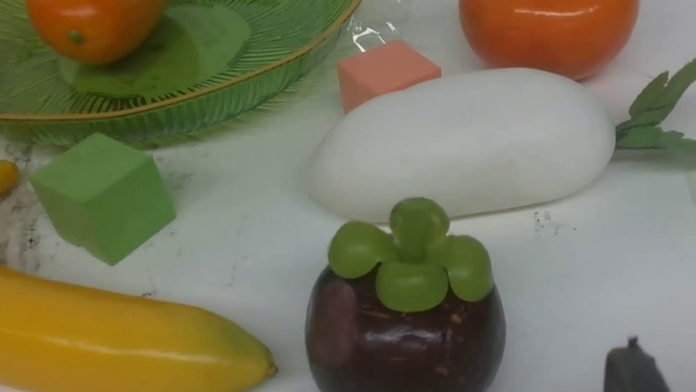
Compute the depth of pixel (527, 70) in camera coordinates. Approx. 31.4 centimeters.
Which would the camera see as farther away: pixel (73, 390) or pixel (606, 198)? Pixel (606, 198).
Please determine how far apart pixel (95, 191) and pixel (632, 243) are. Approx. 21.3 centimeters.
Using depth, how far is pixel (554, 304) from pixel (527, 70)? Approx. 9.9 centimeters.
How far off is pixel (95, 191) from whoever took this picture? Approx. 30.4 centimeters.
